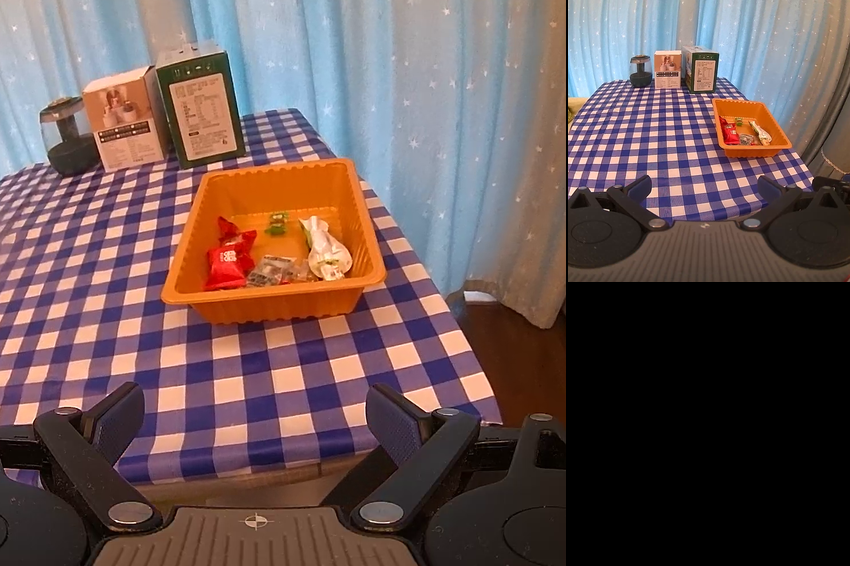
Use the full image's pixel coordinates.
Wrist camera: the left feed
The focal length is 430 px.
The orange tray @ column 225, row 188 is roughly 21.6 centimetres across.
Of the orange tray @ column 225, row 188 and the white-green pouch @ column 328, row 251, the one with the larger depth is the orange tray.
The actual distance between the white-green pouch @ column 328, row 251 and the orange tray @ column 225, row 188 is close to 20.1 centimetres.
